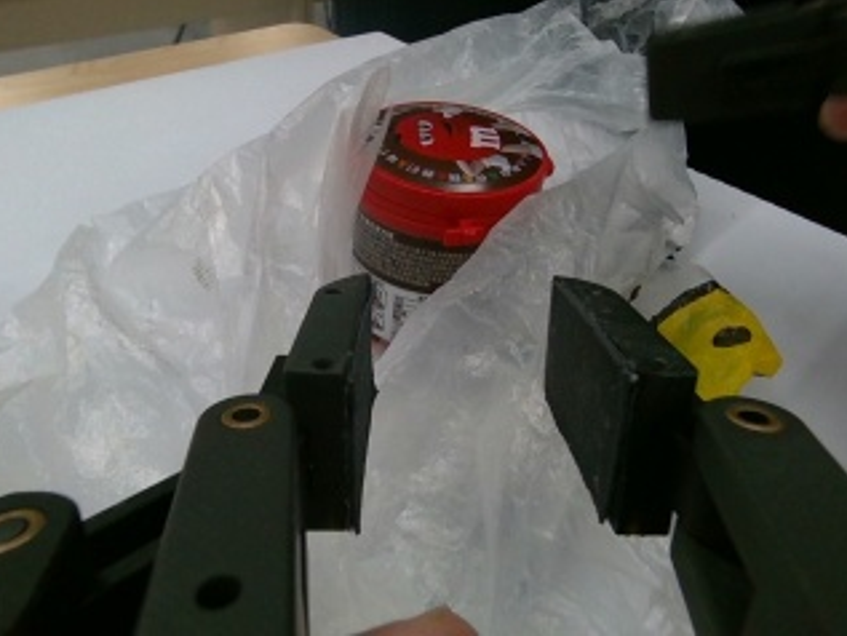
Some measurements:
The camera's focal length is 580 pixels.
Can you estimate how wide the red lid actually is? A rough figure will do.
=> 5 centimeters
